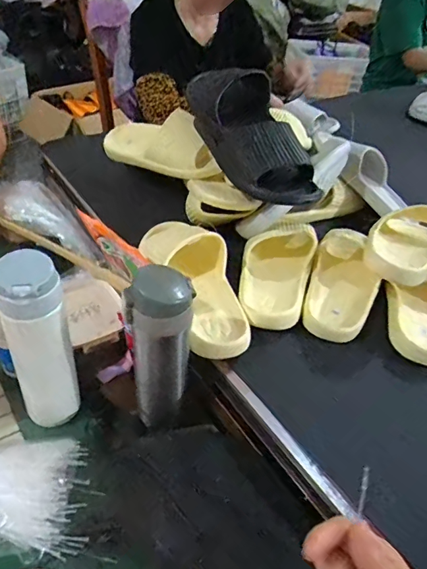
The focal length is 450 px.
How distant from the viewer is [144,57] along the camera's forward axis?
1276mm

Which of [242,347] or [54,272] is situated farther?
[242,347]

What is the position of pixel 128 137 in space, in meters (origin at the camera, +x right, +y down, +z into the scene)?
(-0.156, -0.269, 0.829)

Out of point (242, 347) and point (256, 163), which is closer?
point (242, 347)

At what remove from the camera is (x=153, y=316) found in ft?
1.47

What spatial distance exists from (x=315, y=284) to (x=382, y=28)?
1.73 metres

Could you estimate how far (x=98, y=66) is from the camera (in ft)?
4.94

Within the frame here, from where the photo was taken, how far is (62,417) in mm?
556

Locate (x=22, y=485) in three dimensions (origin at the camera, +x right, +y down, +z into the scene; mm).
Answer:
(-202, 214, 481)

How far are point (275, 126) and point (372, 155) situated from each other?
281mm

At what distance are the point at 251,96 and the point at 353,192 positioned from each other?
0.908ft

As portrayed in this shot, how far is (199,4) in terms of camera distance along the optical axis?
4.199 feet

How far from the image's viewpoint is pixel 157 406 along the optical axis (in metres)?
0.56

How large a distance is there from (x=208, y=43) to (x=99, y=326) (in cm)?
107.0

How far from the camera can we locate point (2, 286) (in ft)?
1.39

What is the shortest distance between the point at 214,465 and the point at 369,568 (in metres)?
0.24

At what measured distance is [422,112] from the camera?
129.1cm

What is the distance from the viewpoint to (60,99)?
2.64 meters

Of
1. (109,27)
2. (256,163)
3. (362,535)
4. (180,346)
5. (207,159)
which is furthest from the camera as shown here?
(109,27)

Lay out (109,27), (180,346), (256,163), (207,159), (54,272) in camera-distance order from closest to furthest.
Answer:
1. (54,272)
2. (180,346)
3. (256,163)
4. (207,159)
5. (109,27)

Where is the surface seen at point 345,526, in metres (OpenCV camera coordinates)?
(0.085, 0.155, 0.290)

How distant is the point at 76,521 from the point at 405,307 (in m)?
0.48

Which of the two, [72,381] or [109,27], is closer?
[72,381]
